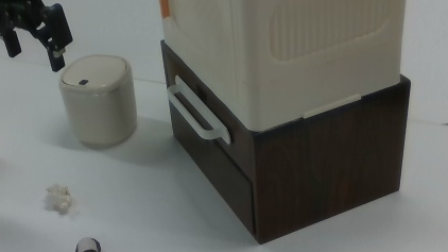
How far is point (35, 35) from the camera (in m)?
0.897
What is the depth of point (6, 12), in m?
0.902
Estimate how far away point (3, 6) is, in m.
0.913
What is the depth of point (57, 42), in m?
0.883
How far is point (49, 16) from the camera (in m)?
0.863
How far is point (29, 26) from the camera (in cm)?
89.3
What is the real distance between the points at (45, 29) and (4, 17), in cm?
6.2
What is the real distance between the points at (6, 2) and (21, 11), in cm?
3.3
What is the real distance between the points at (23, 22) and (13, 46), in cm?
9.2
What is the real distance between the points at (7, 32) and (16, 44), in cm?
2.6
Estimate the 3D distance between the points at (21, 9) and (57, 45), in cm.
7.1
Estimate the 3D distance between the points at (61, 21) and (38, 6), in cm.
3.8
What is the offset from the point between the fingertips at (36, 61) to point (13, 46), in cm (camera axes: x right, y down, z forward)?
-3.8, -2.4, 1.3
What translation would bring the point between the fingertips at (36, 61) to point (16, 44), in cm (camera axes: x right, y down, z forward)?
-3.4, -2.7, 1.7
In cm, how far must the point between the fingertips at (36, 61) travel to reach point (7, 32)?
6.0
